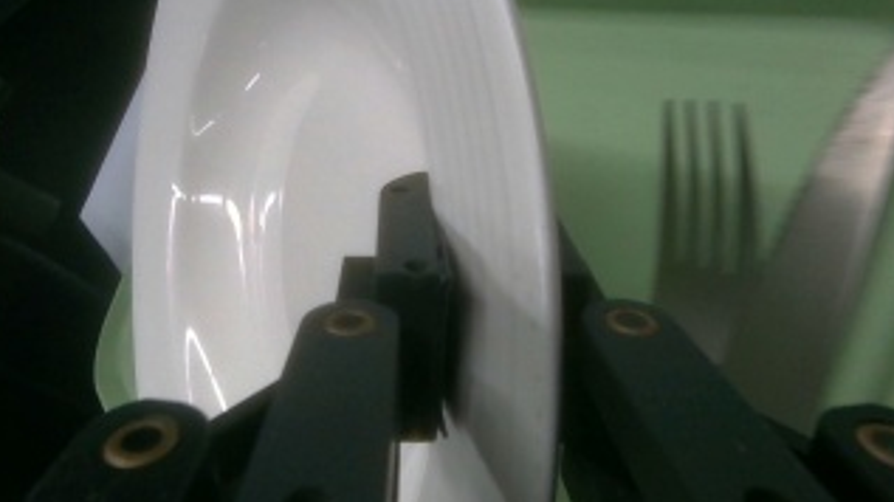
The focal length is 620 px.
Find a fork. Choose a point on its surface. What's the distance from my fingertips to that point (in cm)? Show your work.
Where the fingertips would meet: at (450, 215), depth ≈ 11.2 cm
Fork: at (709, 260), depth ≈ 15.2 cm
Ahead = object depth - fingertip depth = 15.2 - 11.2 = 4.0 cm
Right of the fingertips ≈ 6.8 cm
Down from the fingertips ≈ 1.4 cm
Total distance = √(ahead² + right² + down²) = √(4.0² + 6.8² + 1.4²) = 8.0 cm
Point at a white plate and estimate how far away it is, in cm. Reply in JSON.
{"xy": [339, 80], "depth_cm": 16.8}
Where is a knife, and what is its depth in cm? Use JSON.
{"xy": [791, 325], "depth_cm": 13.4}
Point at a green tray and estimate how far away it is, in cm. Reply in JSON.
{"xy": [774, 46], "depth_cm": 15.8}
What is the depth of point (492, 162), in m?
0.073
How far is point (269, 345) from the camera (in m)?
0.181
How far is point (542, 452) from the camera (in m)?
0.065
